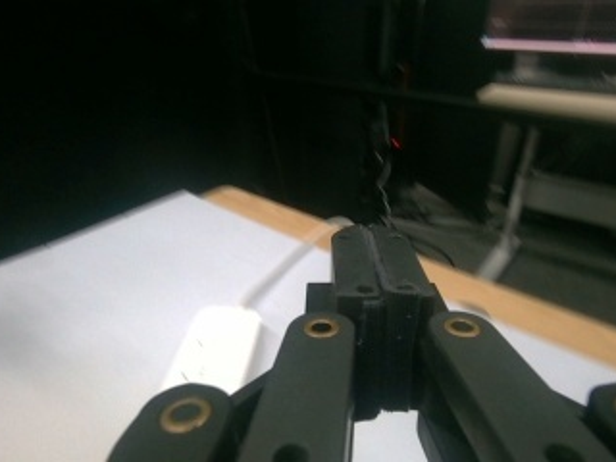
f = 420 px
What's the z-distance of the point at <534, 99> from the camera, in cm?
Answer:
About 123.6 cm.
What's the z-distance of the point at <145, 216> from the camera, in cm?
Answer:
About 72.1 cm.
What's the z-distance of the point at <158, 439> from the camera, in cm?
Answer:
About 5.1 cm.
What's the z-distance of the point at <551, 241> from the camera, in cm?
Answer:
About 205.8 cm.
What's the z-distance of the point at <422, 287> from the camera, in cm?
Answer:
About 7.7 cm.
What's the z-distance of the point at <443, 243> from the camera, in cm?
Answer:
About 204.6 cm.
